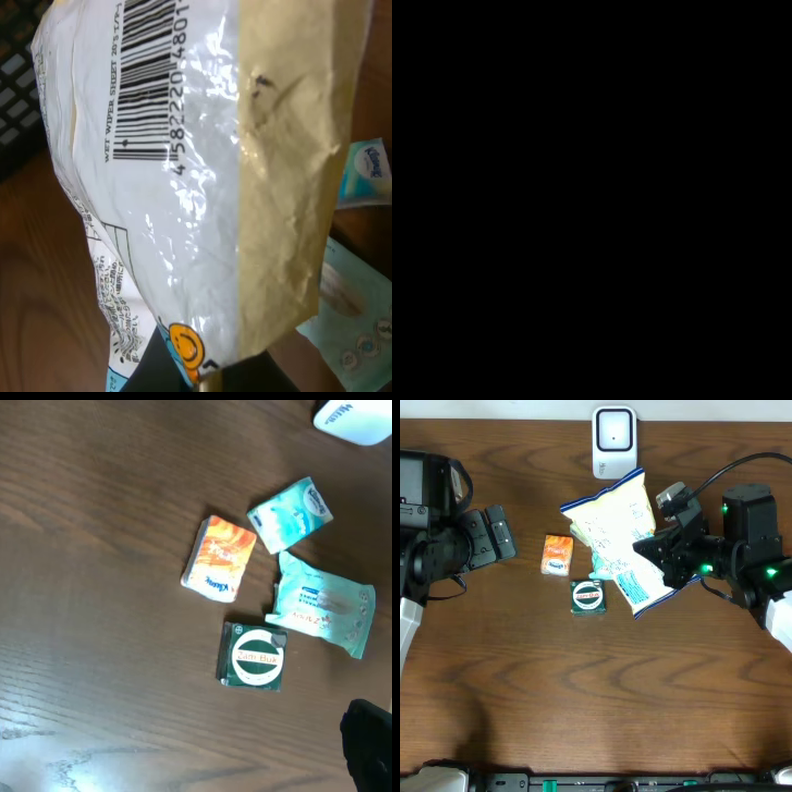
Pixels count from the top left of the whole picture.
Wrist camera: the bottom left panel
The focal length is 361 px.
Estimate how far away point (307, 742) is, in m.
0.40
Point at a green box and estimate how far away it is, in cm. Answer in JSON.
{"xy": [254, 657], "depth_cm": 35.9}
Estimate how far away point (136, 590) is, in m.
0.36
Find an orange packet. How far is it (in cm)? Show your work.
Location: (218, 559)
Opposite edges: (205, 596), (232, 523)
Span in pixels = sqrt((232 - 205)^2 + (596 - 523)^2) = 78 px
Actual span: about 7.7 cm
Distance = focal length * actual span / span in pixels = 361 * 7.7 / 78 = 35.6 cm
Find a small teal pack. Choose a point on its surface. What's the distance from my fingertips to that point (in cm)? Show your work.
Where the fingertips would meet: at (163, 721), depth: about 9.5 cm
Small teal pack: at (290, 513), depth: about 36.8 cm
Ahead = object depth - fingertip depth = 36.8 - 9.5 = 27.3 cm
Right of the fingertips: about 12.8 cm
Down from the fingertips: about -11.6 cm
Distance = sqrt(ahead^2 + right^2 + down^2) = sqrt(27.3^2 + 12.8^2 + (-11.6)^2) = 32.3 cm
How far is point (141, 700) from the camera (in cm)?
35.8
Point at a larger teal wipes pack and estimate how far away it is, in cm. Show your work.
Location: (319, 604)
Opposite edges: (275, 587), (370, 624)
Span in pixels = sqrt((370 - 275)^2 + (624 - 587)^2) = 102 px
Actual span: about 11.0 cm
Distance = focal length * actual span / span in pixels = 361 * 11.0 / 102 = 38.9 cm
